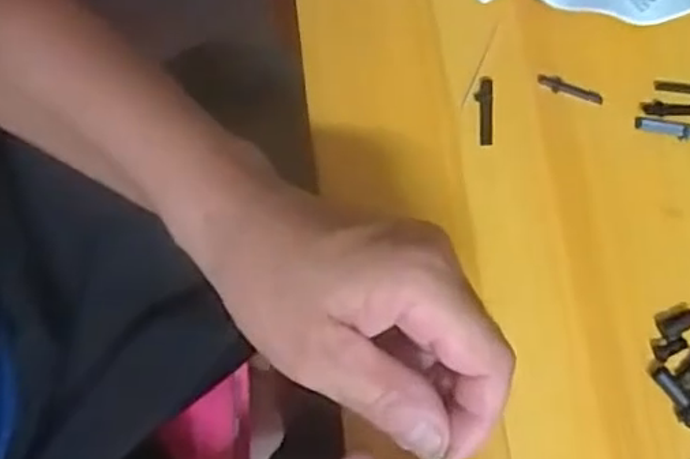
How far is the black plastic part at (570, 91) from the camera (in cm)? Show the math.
Endpoints: (537, 77), (603, 104)
Physical size ~ 3.8 cm
Size in pixels = sqrt((603 - 537)**2 + (104 - 77)**2) = 71 px
Focal length ~ 760 px
Depth = focal length * physical size / size in pixels = 760 * 3.8 / 71 = 40.7 cm
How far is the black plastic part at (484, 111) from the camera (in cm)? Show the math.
Endpoints: (483, 77), (483, 146)
Physical size ~ 3.7 cm
Size in pixels = 146 - 77 = 69 px
Depth = focal length * physical size / size in pixels = 760 * 3.7 / 69 = 40.8 cm
